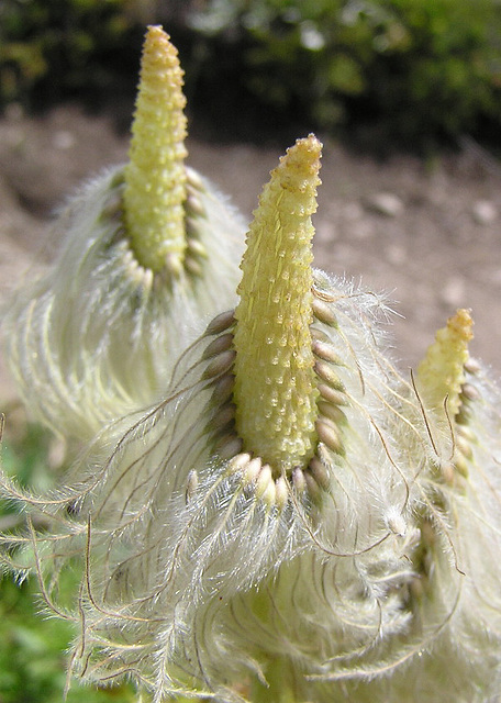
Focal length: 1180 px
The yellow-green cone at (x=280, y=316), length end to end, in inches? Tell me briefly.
Probably 1.3 inches.
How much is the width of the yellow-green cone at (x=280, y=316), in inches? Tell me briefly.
Around 0.3 inches, I'd say.
